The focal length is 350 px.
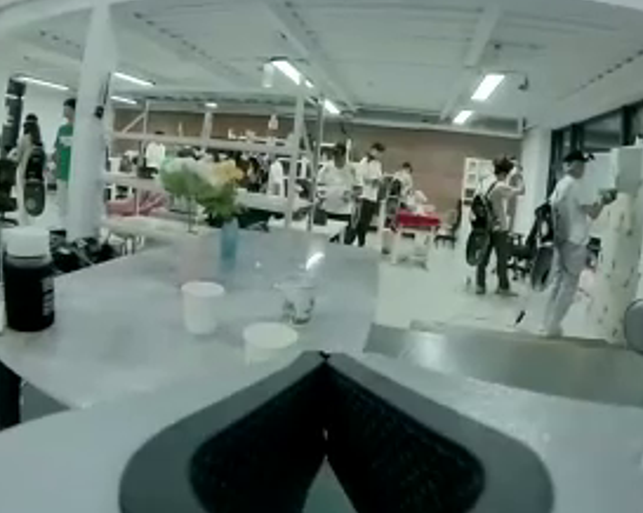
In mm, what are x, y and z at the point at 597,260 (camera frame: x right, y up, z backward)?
(2846, -156, -3194)

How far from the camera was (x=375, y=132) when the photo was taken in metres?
5.73

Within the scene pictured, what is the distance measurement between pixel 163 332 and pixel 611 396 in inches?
101.96

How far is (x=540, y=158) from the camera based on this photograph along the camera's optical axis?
16.808ft

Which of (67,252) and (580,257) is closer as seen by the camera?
(67,252)

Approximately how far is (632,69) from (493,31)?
1.70 meters

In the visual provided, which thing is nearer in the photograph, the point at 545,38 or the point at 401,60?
the point at 545,38

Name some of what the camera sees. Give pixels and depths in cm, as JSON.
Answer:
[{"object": "cups", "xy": [201, 304], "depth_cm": 58.9}]

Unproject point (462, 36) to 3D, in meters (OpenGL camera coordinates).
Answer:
(1.467, 2.192, -3.004)

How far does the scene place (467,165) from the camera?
17.854ft

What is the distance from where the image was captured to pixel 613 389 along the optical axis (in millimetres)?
1969

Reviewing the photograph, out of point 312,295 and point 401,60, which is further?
point 401,60

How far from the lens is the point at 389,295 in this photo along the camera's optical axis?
378.9 cm

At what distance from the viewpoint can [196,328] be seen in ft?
1.98

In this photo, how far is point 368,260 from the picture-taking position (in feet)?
4.09

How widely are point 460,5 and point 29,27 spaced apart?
479.8cm

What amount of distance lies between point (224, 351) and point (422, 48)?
4.03 m

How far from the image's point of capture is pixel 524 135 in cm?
517.1
